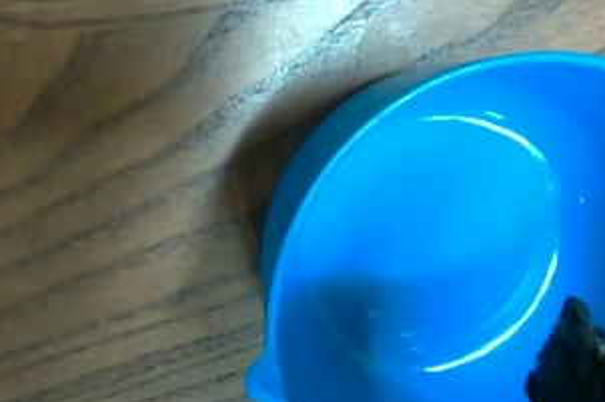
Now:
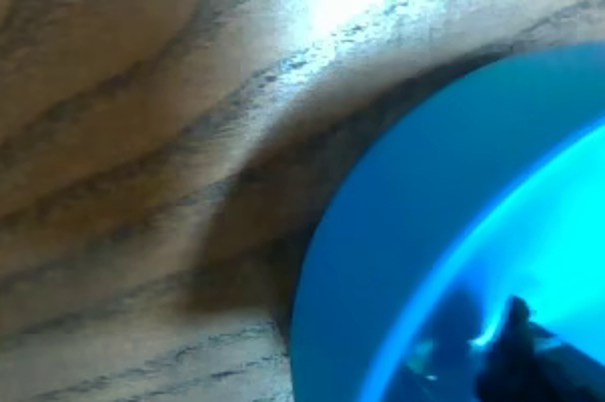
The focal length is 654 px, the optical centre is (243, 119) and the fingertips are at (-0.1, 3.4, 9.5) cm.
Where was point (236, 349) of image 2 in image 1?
[224, 289]
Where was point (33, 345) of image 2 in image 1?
[84, 286]
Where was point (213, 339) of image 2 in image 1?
[207, 281]
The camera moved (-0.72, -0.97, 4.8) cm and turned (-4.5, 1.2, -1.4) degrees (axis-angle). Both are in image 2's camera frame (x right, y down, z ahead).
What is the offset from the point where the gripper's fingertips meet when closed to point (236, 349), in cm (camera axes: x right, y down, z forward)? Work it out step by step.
In image 1: (224, 289)
Lens distortion: small
With the camera's turn undone = (224, 289) rotated by (4.5, -1.2, 1.4) degrees = (207, 235)
Parallax in y = 235 - 349 = -114 px
Pixels from centre = 235 - 119 = 116 px
Depth = (focal length * move down - pixels from centre * move ahead) / parallax = (654 * (-0.97) - 116 * 4.8) / (-114) = (-634.38 - 556.8) / (-114) = -1191.18 / (-114) = 10.4 cm
Right of the camera = (x - centre x) * depth / focal length = (236 - 243) * 10.4 / 654 = -0.1 cm
Down from the camera = (y - centre y) * depth / focal length = (349 - 119) * 10.4 / 654 = 3.7 cm
Offset = (right, down, depth) - fingertips = (-0.1, 3.7, 10.4) - (-0.1, 3.4, 9.5) = (0.0, 0.3, 0.9) cm
Between the fingers? maybe
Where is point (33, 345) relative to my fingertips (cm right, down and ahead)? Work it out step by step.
In image 1: (84, 286)
Lens distortion: small
With the camera's turn undone = (84, 286) rotated by (4.5, -1.2, 1.4) degrees = (69, 229)
Parallax in y = 229 - 345 = -116 px
Pixels from centre = 229 - 119 = 110 px
Depth = (focal length * move down - pixels from centre * move ahead) / parallax = (654 * (-0.97) - 110 * 4.8) / (-116) = (-634.38 - 528) / (-116) = -1162.38 / (-116) = 10.0 cm
Right of the camera = (x - centre x) * depth / focal length = (33 - 243) * 10.0 / 654 = -3.2 cm
Down from the camera = (y - centre y) * depth / focal length = (345 - 119) * 10.0 / 654 = 3.5 cm
Offset = (right, down, depth) - fingertips = (-3.2, 3.5, 10.0) - (-0.1, 3.4, 9.5) = (-3.1, 0.1, 0.5) cm
Between the fingers? maybe
